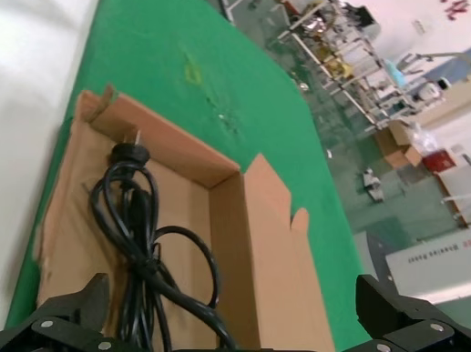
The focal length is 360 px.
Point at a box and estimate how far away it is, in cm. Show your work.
Position in the image: (393, 140)
Edge pixels: (386, 128), (407, 165)
Span in the image = √((407 - 386)² + (165 - 128)²) = 43 px
Actual span ≈ 62.0 cm
Depth = focal length × actual span / span in the image = 360 × 62.0 / 43 = 519.1 cm
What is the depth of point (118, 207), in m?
0.327
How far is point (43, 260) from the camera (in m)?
0.215
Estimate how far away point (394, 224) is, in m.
3.814
